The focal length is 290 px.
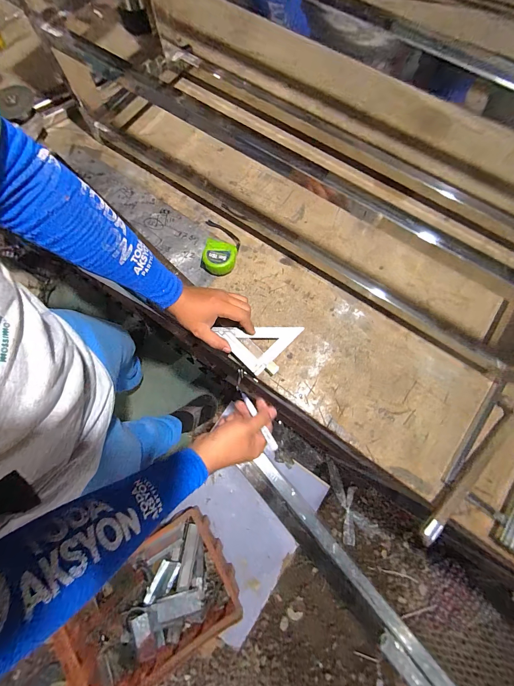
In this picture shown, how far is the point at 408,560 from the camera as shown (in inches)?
43.56

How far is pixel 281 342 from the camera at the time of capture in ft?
1.758

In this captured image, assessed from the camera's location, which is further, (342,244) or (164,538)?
(164,538)

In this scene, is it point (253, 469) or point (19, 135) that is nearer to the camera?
point (19, 135)

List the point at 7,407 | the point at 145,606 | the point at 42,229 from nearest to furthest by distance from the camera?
the point at 7,407 < the point at 42,229 < the point at 145,606

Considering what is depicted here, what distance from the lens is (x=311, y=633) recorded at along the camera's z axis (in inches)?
40.33

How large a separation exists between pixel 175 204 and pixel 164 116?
0.252 m

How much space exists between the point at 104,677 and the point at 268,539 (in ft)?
2.150

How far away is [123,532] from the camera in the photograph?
0.304 metres

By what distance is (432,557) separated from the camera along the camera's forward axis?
1097mm

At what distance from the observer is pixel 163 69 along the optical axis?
27.68 inches

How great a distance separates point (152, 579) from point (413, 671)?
93.3 centimetres

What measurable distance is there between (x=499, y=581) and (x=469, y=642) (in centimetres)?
23.0

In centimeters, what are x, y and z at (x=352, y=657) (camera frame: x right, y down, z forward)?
(33.2, 109.0, 99.9)

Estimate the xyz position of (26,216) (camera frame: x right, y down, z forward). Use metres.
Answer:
(-0.255, -0.139, 0.318)

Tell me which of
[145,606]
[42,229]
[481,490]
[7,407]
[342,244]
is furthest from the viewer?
[145,606]

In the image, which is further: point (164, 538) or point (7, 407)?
point (164, 538)

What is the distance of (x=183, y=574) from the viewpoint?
1039 millimetres

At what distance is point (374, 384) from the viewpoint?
1.741 ft

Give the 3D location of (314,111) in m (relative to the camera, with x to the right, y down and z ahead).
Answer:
(0.144, -0.581, 0.723)

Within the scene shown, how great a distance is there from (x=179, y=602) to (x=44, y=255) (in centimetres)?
146.3

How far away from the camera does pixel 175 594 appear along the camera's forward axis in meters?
1.013

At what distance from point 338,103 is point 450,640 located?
172.3 cm
